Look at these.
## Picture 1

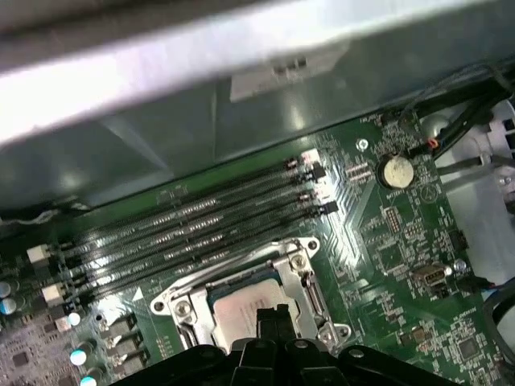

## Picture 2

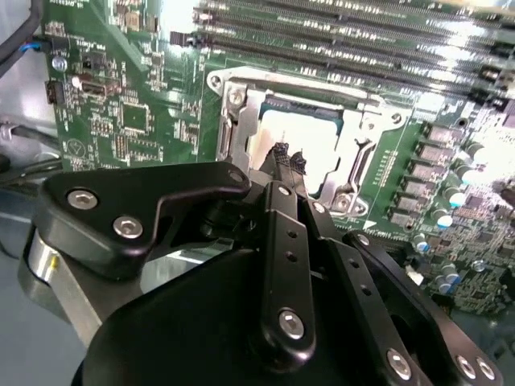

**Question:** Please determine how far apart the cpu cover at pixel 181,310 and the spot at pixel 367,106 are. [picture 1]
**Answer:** Around 156 millimetres.

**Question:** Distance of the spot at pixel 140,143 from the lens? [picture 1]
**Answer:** Around 98 millimetres.

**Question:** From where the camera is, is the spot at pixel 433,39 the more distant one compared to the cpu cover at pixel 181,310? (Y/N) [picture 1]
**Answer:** N.

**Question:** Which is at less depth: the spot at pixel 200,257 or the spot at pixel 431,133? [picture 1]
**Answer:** The spot at pixel 200,257.

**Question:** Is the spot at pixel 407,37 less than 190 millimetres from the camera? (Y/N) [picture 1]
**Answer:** Y.

